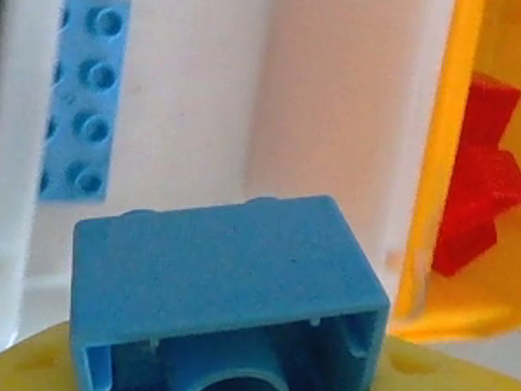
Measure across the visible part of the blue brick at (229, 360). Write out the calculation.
True size ≈ 3.1 cm
Endpoints: (73, 360), (378, 360)
Size in pixels = 378 − 73 = 305 px
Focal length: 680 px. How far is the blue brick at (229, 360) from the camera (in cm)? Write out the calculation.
Distance from the camera = focal length × true size / size in pixels = 680 × 3.1 / 305 = 6.9 cm
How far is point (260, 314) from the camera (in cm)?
6.8
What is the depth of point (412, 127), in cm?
19.5
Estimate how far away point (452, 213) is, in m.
0.238
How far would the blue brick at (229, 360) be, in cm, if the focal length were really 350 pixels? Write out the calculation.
Distance from the camera = focal length × true size / size in pixels = 350 × 3.1 / 305 = 3.6 cm
